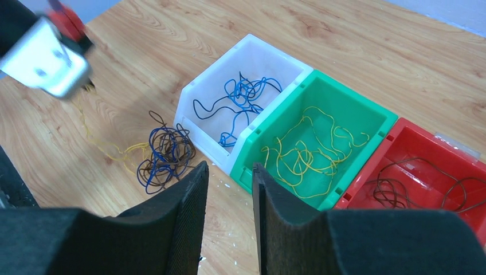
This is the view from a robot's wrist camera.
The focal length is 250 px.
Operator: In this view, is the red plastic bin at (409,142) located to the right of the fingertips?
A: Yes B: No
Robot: A
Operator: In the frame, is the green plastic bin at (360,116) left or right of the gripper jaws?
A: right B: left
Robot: A
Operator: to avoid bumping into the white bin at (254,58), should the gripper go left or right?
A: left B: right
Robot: A
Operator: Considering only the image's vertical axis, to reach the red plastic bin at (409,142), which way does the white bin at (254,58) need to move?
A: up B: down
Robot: B
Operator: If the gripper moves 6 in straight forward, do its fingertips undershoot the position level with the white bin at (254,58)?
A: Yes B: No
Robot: A
